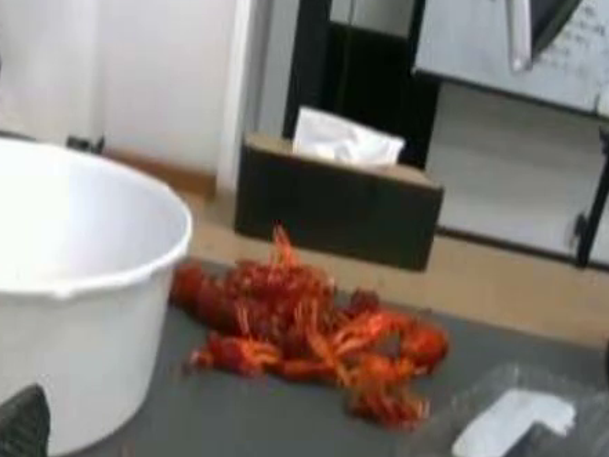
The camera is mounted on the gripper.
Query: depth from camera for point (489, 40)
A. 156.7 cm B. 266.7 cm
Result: B. 266.7 cm
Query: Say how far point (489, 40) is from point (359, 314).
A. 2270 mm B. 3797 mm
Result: A. 2270 mm
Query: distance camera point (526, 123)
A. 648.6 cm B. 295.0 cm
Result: B. 295.0 cm
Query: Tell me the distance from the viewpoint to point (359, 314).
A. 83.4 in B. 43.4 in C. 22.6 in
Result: C. 22.6 in
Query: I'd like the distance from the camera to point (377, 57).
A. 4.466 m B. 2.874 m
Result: B. 2.874 m
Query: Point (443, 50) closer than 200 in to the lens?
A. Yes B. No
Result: A. Yes
